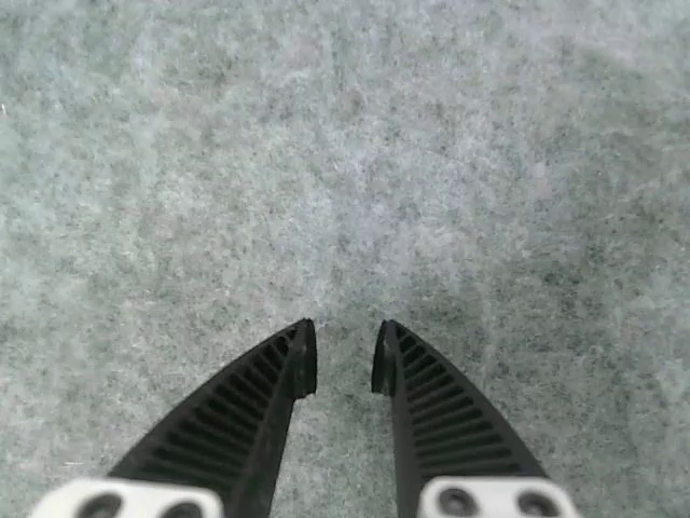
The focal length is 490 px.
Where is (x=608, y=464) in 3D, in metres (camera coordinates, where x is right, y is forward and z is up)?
(0.072, 0.132, -0.057)

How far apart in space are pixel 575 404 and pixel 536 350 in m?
0.017

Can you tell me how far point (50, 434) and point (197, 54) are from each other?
4.61 inches

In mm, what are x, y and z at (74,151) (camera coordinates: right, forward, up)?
(-78, 146, 30)

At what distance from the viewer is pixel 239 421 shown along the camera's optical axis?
0.087 metres

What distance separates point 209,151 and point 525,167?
91 millimetres

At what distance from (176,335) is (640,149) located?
14.2cm

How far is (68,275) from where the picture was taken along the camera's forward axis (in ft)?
0.465

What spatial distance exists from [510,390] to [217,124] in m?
0.113

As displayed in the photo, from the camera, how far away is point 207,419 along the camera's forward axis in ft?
0.281

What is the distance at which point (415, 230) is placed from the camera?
140 mm

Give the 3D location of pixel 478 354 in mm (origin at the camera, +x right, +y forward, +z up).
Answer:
(38, 136, -28)

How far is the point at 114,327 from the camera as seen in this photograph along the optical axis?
140 mm

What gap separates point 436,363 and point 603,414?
0.188 feet

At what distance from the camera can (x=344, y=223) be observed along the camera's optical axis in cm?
14.1

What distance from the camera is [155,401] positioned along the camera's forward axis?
0.450ft

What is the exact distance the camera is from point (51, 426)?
137 mm

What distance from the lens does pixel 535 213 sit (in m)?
0.139
